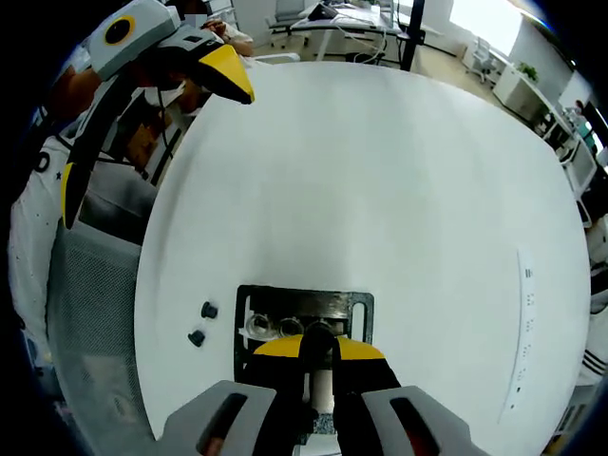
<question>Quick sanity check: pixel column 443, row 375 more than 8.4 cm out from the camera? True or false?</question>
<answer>true</answer>
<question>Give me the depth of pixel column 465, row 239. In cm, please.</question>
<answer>20.3 cm</answer>
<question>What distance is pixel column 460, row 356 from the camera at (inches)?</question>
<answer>6.4 in</answer>
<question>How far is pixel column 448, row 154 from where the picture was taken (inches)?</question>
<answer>9.6 in</answer>
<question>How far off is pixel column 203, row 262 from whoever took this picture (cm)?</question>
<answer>20.9 cm</answer>
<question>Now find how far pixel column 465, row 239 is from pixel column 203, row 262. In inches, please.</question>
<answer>12.7 in</answer>
